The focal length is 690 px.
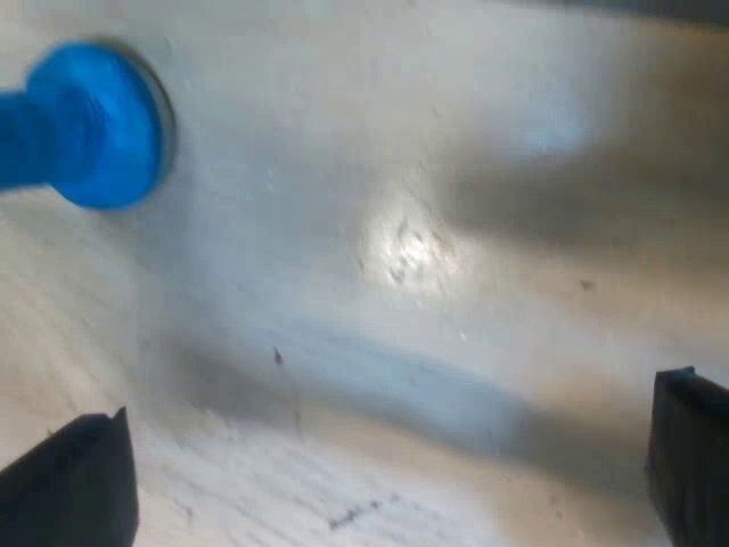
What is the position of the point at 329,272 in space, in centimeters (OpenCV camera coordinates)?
(-1.4, -0.4, 21.6)

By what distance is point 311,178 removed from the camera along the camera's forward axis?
20.8 centimetres

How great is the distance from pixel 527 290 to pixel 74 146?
0.439ft

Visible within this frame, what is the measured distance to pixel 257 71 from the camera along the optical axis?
0.666 ft

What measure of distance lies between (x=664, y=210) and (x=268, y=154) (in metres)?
0.112

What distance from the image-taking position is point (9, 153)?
0.582 ft

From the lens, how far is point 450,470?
0.732 ft

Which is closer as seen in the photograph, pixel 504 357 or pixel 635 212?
pixel 635 212

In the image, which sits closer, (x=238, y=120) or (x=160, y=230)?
(x=238, y=120)

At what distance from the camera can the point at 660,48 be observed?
0.166 metres

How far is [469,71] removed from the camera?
18.2 cm

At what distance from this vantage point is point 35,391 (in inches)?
10.99

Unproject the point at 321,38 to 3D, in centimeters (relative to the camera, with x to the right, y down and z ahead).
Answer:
(-1.5, -6.8, 19.3)

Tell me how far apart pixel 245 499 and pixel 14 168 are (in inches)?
5.57

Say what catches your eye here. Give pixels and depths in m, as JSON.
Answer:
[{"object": "blue tamper", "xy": [85, 124], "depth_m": 0.200}]

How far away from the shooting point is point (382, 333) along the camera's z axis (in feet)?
0.710

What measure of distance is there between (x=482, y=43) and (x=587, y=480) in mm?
128

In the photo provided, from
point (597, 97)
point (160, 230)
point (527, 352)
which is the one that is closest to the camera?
point (597, 97)
